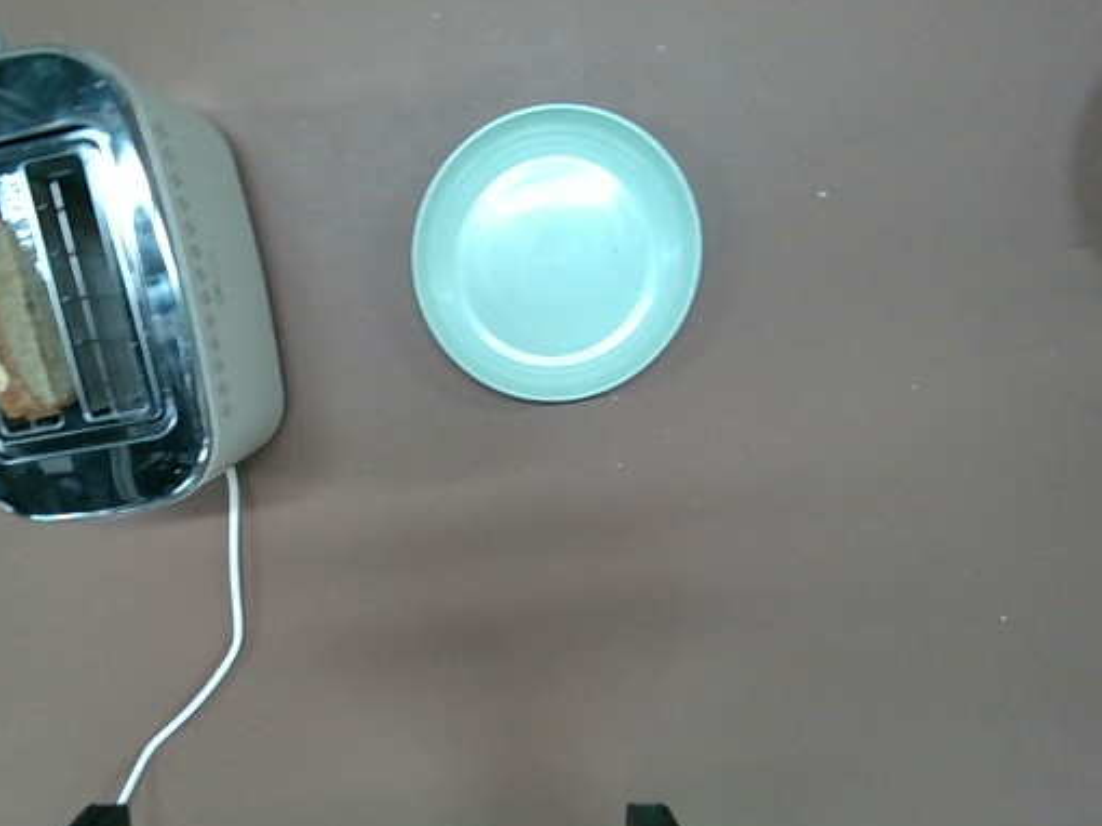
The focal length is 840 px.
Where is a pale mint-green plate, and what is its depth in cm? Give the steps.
Location: (560, 225)
Endpoints: (557, 104), (557, 401)
Span in the image = 401 - 104 = 297 px
Real span ≈ 19.9 cm
Depth = focal length · real span / span in the image = 840 · 19.9 / 297 = 56.3 cm
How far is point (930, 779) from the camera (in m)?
0.682
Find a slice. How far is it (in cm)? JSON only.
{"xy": [3, 301], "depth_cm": 42.7}
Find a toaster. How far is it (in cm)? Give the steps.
Location: (113, 182)
Endpoints: (31, 49), (138, 510)
Span in the image = √((138 - 31)² + (510 - 49)²) = 473 px
Real span ≈ 24.6 cm
Depth = focal length · real span / span in the image = 840 · 24.6 / 473 = 43.7 cm
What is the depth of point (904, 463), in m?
0.619
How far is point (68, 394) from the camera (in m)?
0.468
